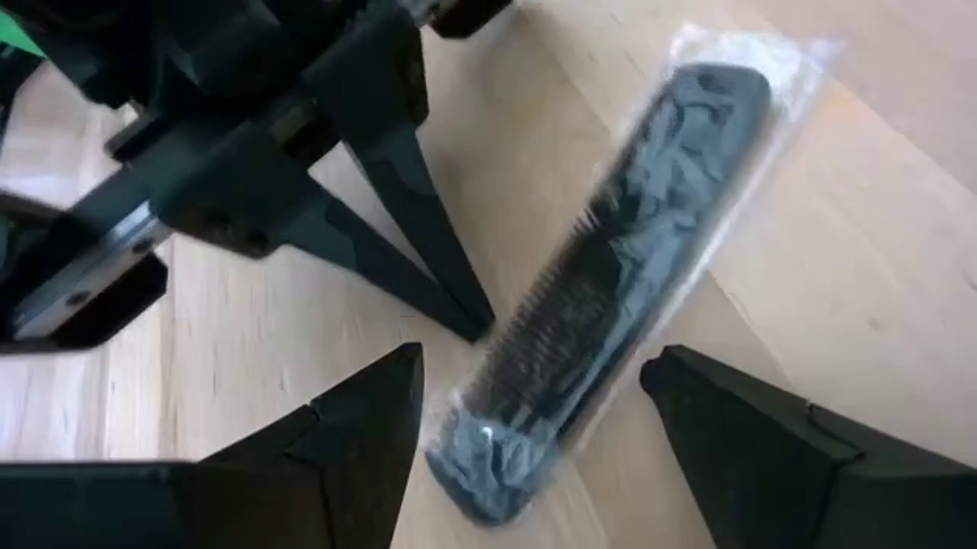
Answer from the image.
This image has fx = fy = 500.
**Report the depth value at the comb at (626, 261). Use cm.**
Roughly 11.5 cm.

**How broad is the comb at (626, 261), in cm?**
Looks like 2.8 cm.

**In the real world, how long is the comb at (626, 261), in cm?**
About 12.3 cm.

